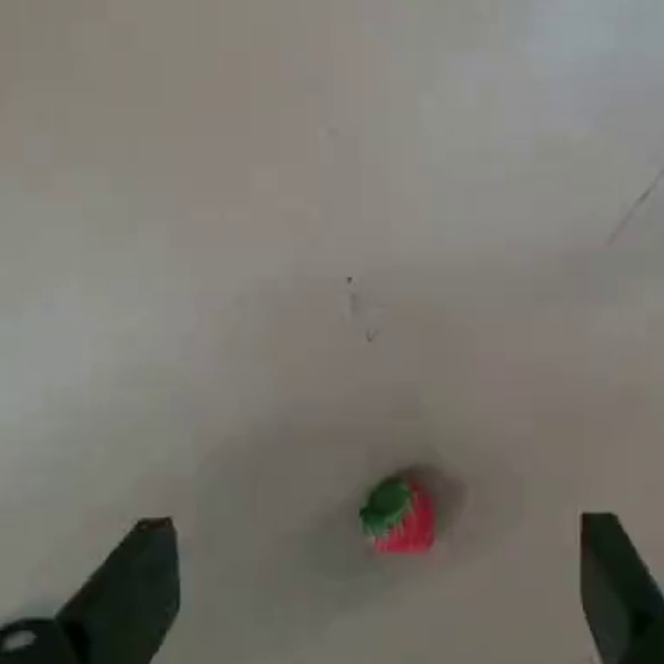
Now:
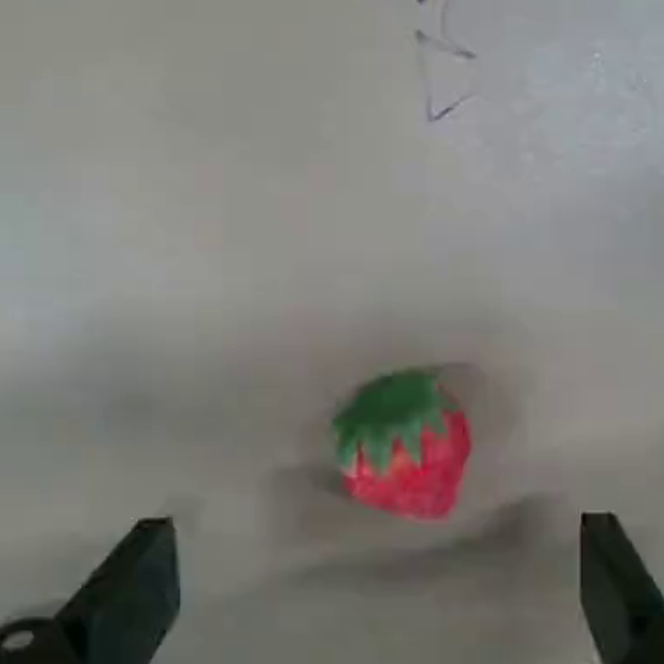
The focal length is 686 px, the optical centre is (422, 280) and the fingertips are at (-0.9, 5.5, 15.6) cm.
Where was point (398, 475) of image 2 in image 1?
[391, 538]
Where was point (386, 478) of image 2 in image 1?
[385, 540]
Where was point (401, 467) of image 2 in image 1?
[393, 534]
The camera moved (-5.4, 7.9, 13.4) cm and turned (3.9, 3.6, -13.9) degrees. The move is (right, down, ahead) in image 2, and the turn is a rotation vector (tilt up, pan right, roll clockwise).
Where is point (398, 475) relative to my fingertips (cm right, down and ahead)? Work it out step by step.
Match in image 1: (391, 538)
Lens distortion: small
With the camera's turn undone = (391, 538) rotated by (-3.9, -3.6, 13.9) degrees = (277, 574)
Disparity in x = 277 − 398 = -121 px
Pixels from centre = 277 − 422 = -145 px
Depth = (focal length × move right − pixels from centre × move ahead) ÷ disparity = (686 × (-5.4) − (-145) × 13.4) ÷ (-121) = (-3704.4 − (-1943)) ÷ (-121) = -1761.4 ÷ (-121) = 14.6 cm
Right of the camera = (x − centre x) × depth ÷ focal length = (398 − 422) × 14.6 ÷ 686 = -0.5 cm
Down from the camera = (y − centre y) × depth ÷ focal length = (475 − 280) × 14.6 ÷ 686 = 4.2 cm
From the fingertips = (right, down, depth) − fingertips = (-0.5, 4.2, 14.6) − (-0.9, 5.5, 15.6) = (0.4, -1.3, -1.0) cm
Between the fingers? maybe
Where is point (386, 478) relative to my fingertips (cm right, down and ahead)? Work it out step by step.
Match in image 1: (385, 540)
Lens distortion: small
With the camera's turn undone = (385, 540) rotated by (-3.9, -3.6, 13.9) degrees = (271, 574)
Disparity in x = 271 − 386 = -115 px
Pixels from centre = 271 − 422 = -151 px
Depth = (focal length × move right − pixels from centre × move ahead) ÷ disparity = (686 × (-5.4) − (-151) × 13.4) ÷ (-115) = (-3704.4 − (-2023.4)) ÷ (-115) = -1681 ÷ (-115) = 14.6 cm
Right of the camera = (x − centre x) × depth ÷ focal length = (386 − 422) × 14.6 ÷ 686 = -0.8 cm
Down from the camera = (y − centre y) × depth ÷ focal length = (478 − 280) × 14.6 ÷ 686 = 4.2 cm
From the fingertips = (right, down, depth) − fingertips = (-0.8, 4.2, 14.6) − (-0.9, 5.5, 15.6) = (0.1, -1.3, -1.0) cm
Between the fingers? maybe
